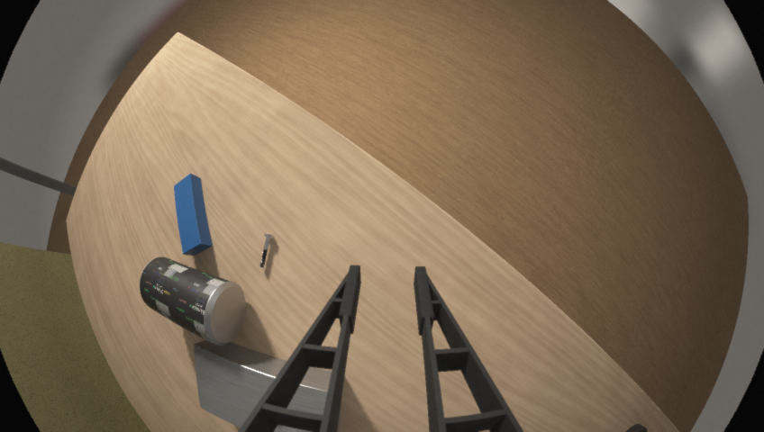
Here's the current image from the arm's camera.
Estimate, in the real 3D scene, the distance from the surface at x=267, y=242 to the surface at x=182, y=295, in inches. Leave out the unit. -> 4.1
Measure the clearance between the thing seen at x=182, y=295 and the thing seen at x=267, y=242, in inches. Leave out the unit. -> 1.2
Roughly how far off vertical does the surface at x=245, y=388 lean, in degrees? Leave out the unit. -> 90
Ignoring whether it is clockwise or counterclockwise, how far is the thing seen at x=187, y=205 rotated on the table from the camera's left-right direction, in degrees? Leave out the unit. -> 66
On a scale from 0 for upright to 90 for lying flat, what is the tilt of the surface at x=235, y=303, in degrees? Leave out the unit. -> 0
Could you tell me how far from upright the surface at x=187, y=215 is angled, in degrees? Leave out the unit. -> 90
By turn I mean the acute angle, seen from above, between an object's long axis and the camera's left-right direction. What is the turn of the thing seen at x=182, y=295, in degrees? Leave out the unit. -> 8
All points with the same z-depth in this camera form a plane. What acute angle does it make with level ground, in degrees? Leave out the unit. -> 11
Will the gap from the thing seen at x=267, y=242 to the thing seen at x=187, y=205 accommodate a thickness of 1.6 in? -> Yes.
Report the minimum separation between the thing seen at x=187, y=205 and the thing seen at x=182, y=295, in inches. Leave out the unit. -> 0.4
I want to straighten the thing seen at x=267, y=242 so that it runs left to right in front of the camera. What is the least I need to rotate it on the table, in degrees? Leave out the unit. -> 78
